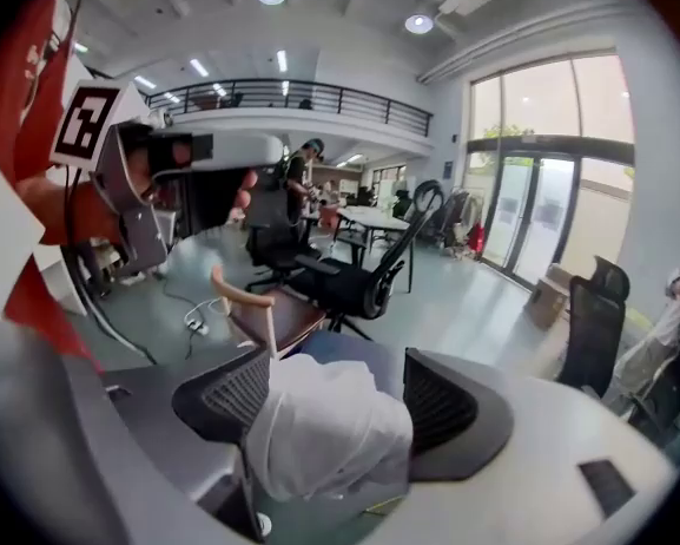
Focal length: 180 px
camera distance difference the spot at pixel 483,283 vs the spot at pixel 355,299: 1.5 metres
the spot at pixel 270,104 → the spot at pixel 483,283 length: 5.8 metres
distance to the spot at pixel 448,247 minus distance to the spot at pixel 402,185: -1.2 metres
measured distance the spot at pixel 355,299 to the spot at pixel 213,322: 1.2 metres
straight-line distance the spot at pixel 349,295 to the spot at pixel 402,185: 5.2 metres
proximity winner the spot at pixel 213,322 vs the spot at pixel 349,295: the spot at pixel 349,295
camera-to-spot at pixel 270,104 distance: 3.0 metres
